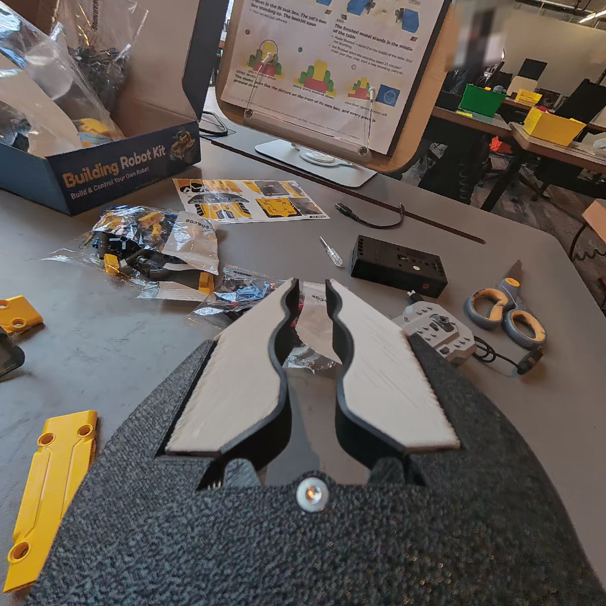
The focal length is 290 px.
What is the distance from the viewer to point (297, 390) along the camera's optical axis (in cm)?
20.8

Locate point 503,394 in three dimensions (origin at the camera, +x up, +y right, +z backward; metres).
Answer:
(-0.080, 0.175, -0.238)

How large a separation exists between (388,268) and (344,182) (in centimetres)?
29.2

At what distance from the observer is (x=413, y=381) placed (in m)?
0.078

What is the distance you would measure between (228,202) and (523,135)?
1692 mm

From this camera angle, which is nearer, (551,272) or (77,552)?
(77,552)

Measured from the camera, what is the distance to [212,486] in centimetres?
5.9

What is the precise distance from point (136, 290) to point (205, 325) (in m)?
0.070

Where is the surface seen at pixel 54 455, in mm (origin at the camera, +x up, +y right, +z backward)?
(-78, -127, -150)

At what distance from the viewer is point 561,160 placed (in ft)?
4.102

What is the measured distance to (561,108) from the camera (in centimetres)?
249.8

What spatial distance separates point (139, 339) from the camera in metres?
0.218

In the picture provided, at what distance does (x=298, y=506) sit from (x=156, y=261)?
26.3 cm

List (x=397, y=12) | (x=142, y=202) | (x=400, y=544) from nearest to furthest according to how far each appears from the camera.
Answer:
(x=400, y=544) → (x=142, y=202) → (x=397, y=12)

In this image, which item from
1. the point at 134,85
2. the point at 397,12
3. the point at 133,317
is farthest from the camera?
the point at 134,85

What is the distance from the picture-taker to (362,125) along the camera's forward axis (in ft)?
1.473

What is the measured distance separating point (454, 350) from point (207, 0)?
50.8 cm

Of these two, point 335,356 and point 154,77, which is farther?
point 154,77

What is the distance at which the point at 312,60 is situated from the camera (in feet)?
1.477

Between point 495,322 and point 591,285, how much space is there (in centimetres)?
242.9

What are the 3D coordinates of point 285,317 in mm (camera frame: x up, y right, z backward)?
(-6, -6, -106)

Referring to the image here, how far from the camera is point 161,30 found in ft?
1.404

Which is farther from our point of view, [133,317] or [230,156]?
[230,156]
